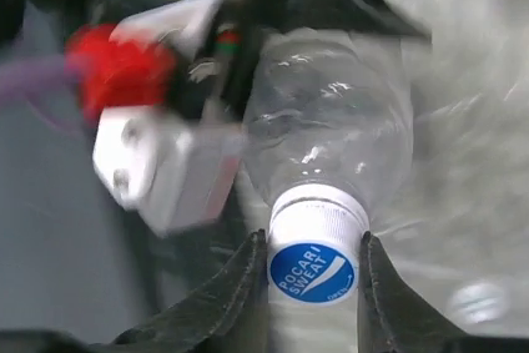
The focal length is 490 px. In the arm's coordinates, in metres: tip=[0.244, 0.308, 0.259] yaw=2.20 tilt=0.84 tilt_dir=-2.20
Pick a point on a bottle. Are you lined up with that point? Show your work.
Bottle: pixel (330, 106)
Where the gripper would land if it went straight down: (434, 183)
Error right in the picture ~ -0.011 m
Error up in the picture ~ 0.045 m
Picture right, in the arm's axes = (cos(yaw), sin(yaw)) = (cos(2.20), sin(2.20)) = (-0.589, 0.808)
Picture up, in the arm's axes = (-sin(yaw), cos(yaw)) = (-0.808, -0.589)
Move = error right * picture right + error up * picture up = -0.011 * (-0.589, 0.808) + 0.045 * (-0.808, -0.589) = (-0.030, -0.035) m
New position = tip + move = (0.244, 0.308) + (-0.030, -0.035) = (0.214, 0.273) m
Length of the move = sqrt((-0.030)**2 + (-0.035)**2) = 0.046 m
Lined up (within 0.02 m)? 0.046 >= 0.02, so no
